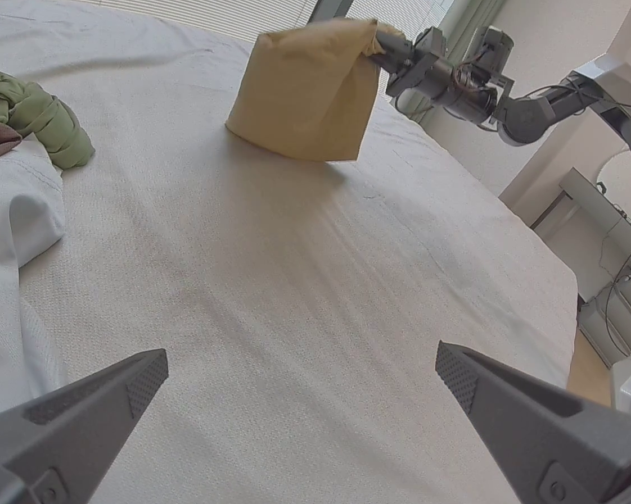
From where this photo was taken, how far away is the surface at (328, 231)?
It's about 14.4 inches away.
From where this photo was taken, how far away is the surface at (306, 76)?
It's about 13.5 inches away.
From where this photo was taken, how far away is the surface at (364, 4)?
It's about 44.5 inches away.
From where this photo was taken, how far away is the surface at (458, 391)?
It's about 3.4 inches away.
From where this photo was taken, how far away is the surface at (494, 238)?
It's about 25.7 inches away.
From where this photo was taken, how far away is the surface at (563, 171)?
It's about 69.5 inches away.
